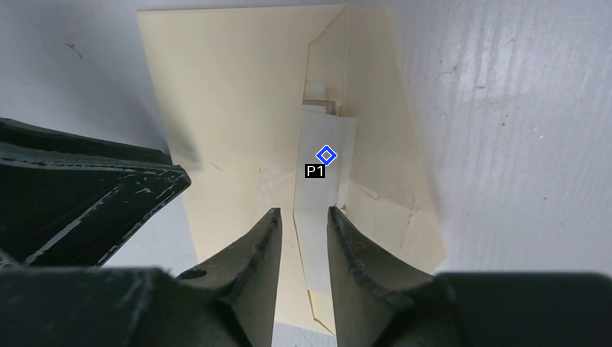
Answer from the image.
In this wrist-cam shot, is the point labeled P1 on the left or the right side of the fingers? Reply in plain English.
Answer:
I'm going with right.
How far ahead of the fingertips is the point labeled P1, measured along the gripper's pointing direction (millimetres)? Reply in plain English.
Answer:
About 33 millimetres along the axis.
